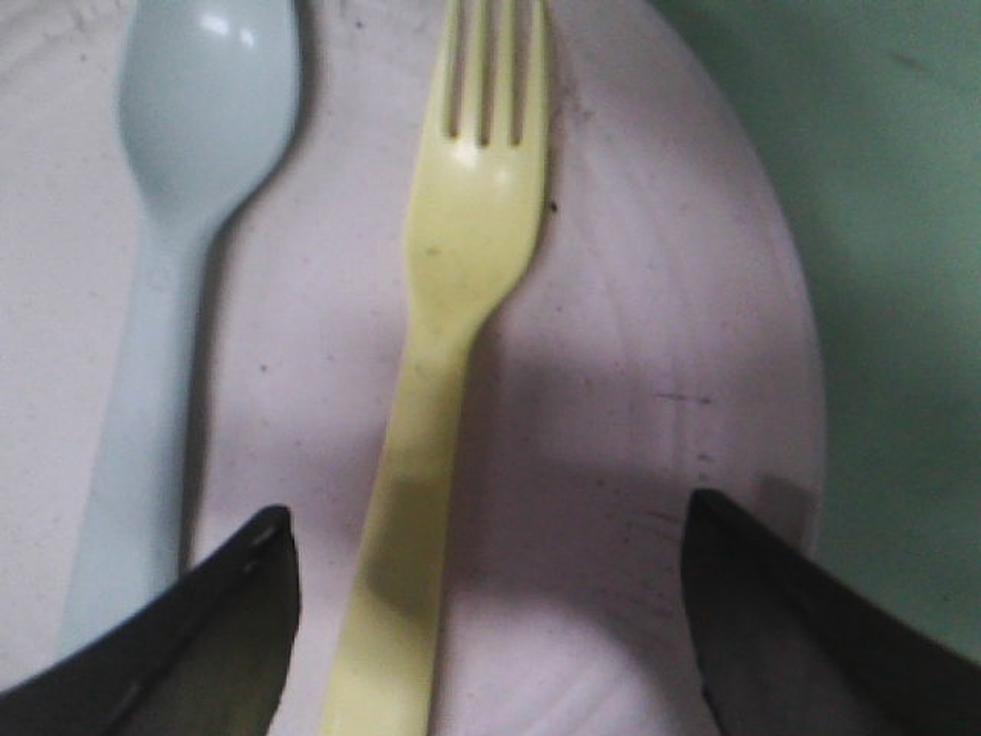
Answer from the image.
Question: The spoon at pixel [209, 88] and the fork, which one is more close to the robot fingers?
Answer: The fork.

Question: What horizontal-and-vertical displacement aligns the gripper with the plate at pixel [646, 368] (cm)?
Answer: 2.7 centimetres to the right, then 1.7 centimetres up.

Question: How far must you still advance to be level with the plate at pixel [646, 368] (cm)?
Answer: 3.6 centimetres.

